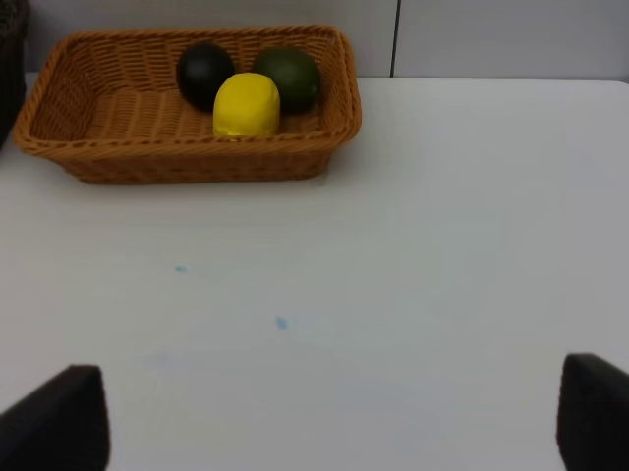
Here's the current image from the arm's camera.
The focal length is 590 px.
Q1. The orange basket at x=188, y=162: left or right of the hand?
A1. left

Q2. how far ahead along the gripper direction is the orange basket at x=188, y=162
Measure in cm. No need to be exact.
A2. approximately 39 centimetres

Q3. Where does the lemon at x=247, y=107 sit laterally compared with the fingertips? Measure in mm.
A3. left: 62 millimetres

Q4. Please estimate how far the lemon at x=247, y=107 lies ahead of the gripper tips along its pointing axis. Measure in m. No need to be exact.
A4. approximately 0.42 metres

